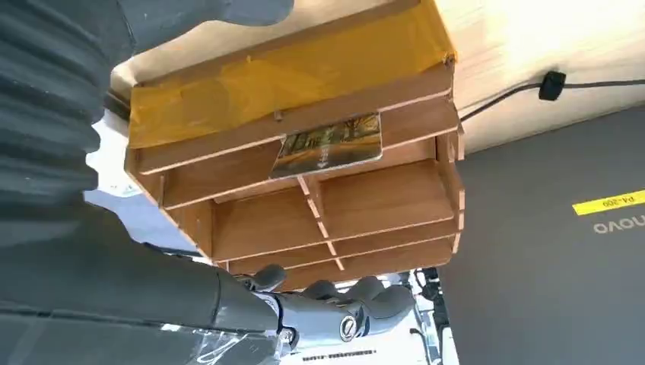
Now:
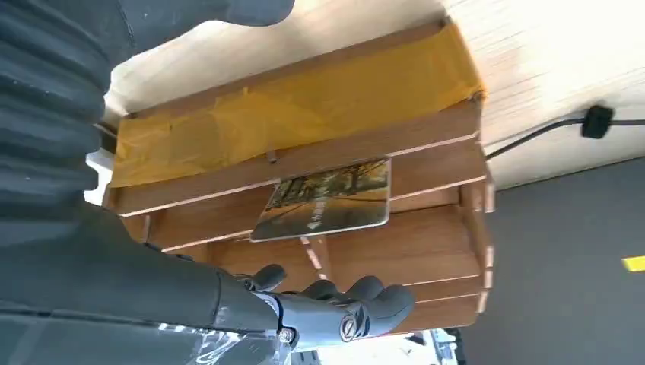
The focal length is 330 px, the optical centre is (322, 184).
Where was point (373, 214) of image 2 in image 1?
[371, 152]
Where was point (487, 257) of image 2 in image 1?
[460, 200]
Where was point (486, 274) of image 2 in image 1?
[459, 216]
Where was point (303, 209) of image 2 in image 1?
[312, 154]
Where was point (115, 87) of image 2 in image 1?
hidden
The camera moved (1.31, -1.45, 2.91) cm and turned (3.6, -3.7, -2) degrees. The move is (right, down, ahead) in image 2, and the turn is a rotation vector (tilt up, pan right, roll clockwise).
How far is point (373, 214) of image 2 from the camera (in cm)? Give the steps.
Same point in image 1: (371, 152)
Lens distortion: small
Without the rotation = (371, 152) rotated by (-3.6, 3.7, 2) degrees = (394, 175)
Disparity in y = 175 − 214 = -39 px
Pixels from centre = 175 − 184 = -9 px
Depth = (focal length × move down − pixels from centre × move ahead) ÷ disparity = (330 × (-1.45) − (-9) × 2.91) ÷ (-39) = (-478.5 − (-26.19)) ÷ (-39) = -452.31 ÷ (-39) = 11.6 cm
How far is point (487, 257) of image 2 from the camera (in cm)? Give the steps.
Same point in image 1: (460, 200)
Lens distortion: small
Without the rotation = (460, 200) rotated by (-3.6, 3.7, 2) degrees = (486, 227)
Disparity in y = 227 − 257 = -30 px
Pixels from centre = 227 − 184 = 43 px
Depth = (focal length × move down − pixels from centre × move ahead) ÷ disparity = (330 × (-1.45) − 43 × 2.91) ÷ (-30) = (-478.5 − 125.13) ÷ (-30) = -603.63 ÷ (-30) = 20.1 cm
